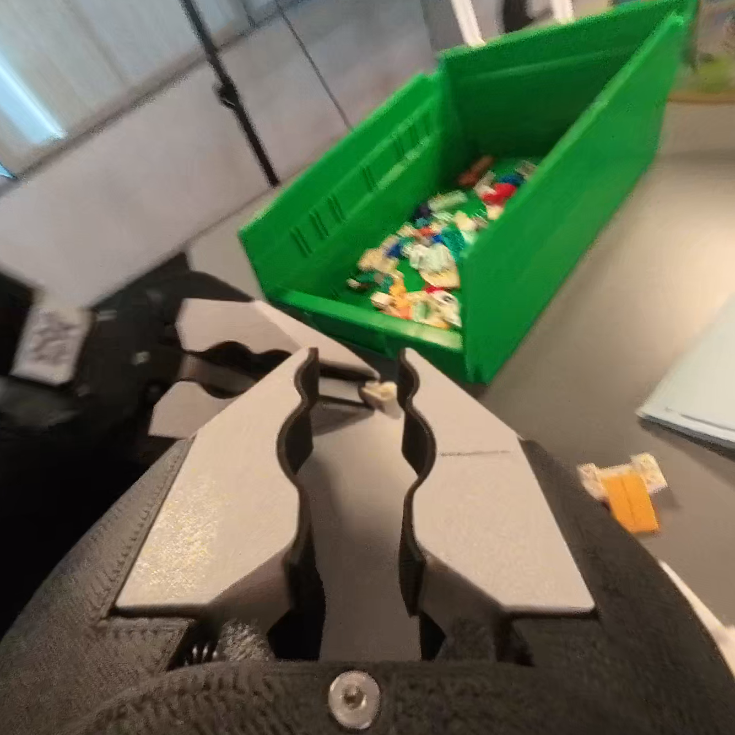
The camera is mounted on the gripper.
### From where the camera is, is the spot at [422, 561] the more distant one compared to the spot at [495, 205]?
No

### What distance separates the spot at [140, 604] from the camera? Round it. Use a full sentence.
The distance between the lens and the spot at [140, 604] is 6 cm.

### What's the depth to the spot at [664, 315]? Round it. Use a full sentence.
The spot at [664, 315] sits 27 cm from the camera.

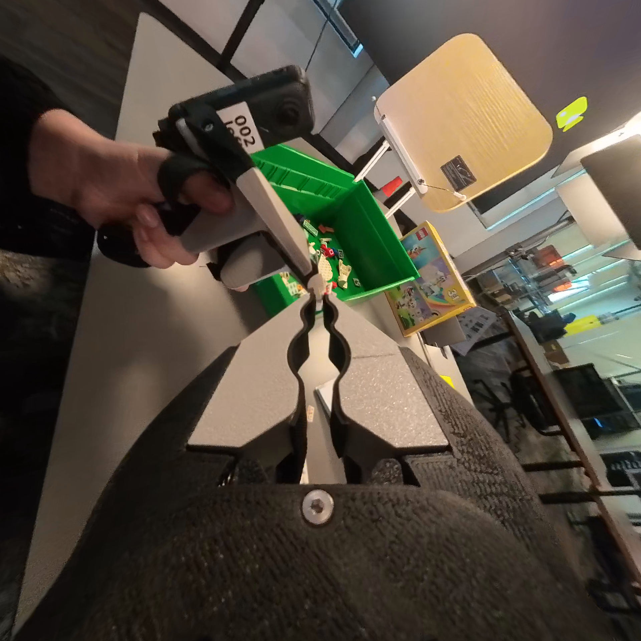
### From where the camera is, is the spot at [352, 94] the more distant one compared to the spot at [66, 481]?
Yes

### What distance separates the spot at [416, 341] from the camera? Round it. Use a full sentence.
The distance between the lens and the spot at [416, 341] is 60 cm.

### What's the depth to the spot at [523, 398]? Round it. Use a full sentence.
The spot at [523, 398] sits 247 cm from the camera.

